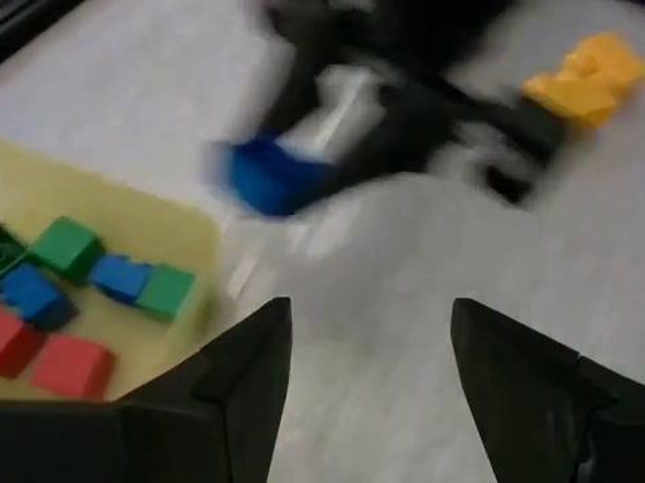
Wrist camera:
[INFO] the spot at pixel x=50, y=368 distance from viewpoint: 24 cm
[INFO] the spot at pixel x=71, y=247 distance from viewpoint: 27 cm
[INFO] the spot at pixel x=88, y=317 distance from viewpoint: 28 cm
[INFO] the spot at pixel x=30, y=153 distance from viewpoint: 25 cm
[INFO] the spot at pixel x=324, y=324 distance from viewpoint: 30 cm
